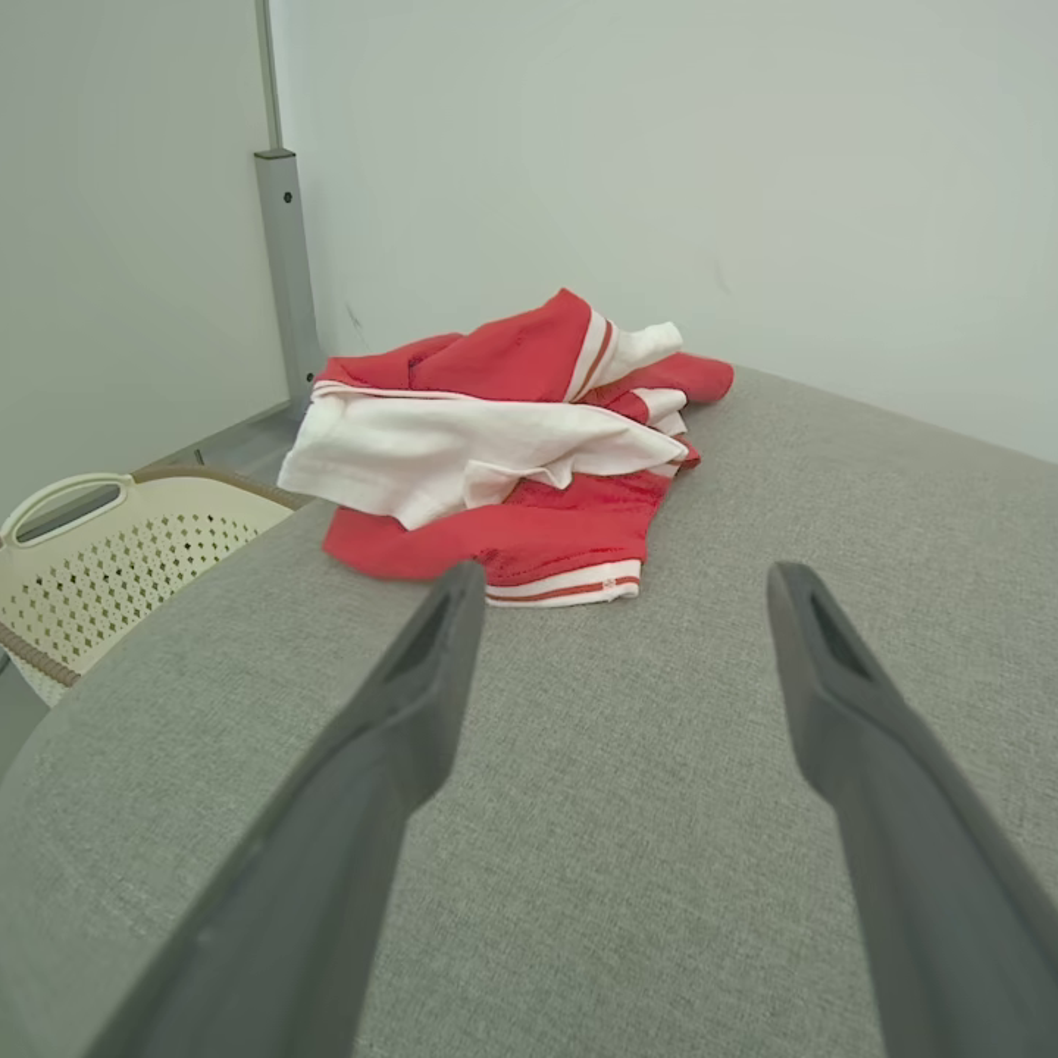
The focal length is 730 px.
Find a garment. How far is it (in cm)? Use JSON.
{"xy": [494, 445], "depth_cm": 29.4}
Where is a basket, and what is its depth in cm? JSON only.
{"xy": [56, 589], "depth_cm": 63.1}
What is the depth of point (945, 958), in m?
0.061
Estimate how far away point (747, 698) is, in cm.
26.6
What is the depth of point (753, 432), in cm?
42.9
